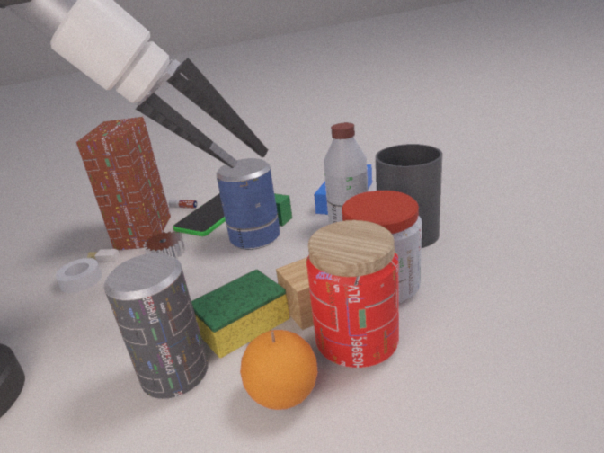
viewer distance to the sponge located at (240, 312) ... 45.1 centimeters
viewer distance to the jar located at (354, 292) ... 37.9 centimeters
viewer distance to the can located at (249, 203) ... 59.7 centimeters
